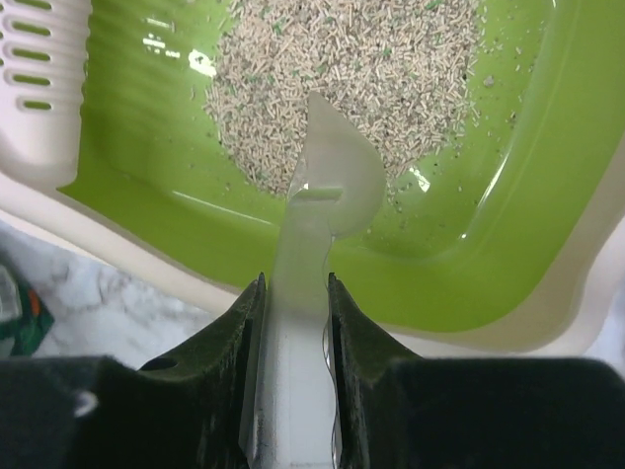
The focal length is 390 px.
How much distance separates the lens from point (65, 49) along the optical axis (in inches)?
7.84

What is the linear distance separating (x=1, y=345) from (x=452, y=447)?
364mm

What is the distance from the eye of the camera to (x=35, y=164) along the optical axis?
206 millimetres

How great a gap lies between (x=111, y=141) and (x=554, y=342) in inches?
12.07

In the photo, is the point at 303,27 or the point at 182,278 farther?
the point at 303,27

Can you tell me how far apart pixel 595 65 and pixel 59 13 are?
0.29m

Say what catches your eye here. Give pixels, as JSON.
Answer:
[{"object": "single clear plastic scoop", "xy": [327, 185]}]

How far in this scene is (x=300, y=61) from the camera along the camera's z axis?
256 millimetres

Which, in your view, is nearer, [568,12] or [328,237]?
[328,237]

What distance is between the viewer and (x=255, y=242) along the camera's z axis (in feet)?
0.91

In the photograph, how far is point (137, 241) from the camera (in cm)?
22.0

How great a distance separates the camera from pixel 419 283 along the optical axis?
27.9 centimetres

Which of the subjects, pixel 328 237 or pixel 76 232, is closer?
pixel 328 237

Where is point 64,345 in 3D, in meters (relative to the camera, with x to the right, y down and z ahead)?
(-0.213, 0.095, 0.331)

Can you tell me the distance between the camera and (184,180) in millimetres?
288

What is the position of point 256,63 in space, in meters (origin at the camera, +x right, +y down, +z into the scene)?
(-0.038, -0.116, 0.262)

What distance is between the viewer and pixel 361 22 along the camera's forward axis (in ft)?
0.81

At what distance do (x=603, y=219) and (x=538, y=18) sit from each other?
0.14 metres
